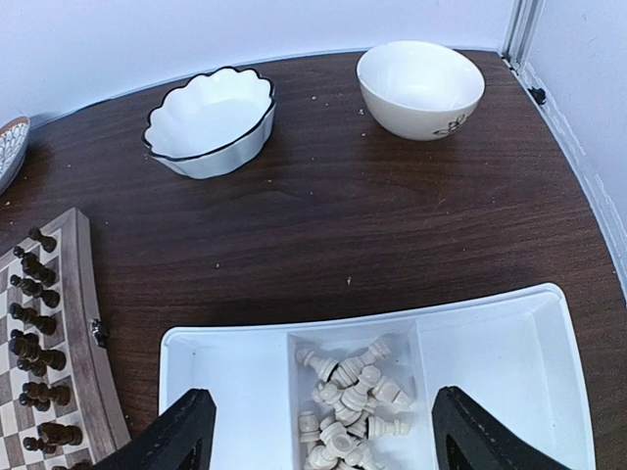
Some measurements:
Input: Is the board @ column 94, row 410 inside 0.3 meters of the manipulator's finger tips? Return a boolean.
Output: True
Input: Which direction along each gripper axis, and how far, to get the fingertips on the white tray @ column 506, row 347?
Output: Right by 0.132 meters, then down by 0.069 meters, then forward by 0.090 meters
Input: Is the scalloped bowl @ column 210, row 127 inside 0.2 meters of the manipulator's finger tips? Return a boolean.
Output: False
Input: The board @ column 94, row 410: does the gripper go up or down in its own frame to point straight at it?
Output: Down
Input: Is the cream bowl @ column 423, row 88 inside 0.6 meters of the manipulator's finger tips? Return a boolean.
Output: True
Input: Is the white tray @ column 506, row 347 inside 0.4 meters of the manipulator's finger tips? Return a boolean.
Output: True
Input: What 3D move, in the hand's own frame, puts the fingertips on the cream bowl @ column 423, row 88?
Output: Right by 0.107 meters, then up by 0.099 meters, then forward by 0.284 meters
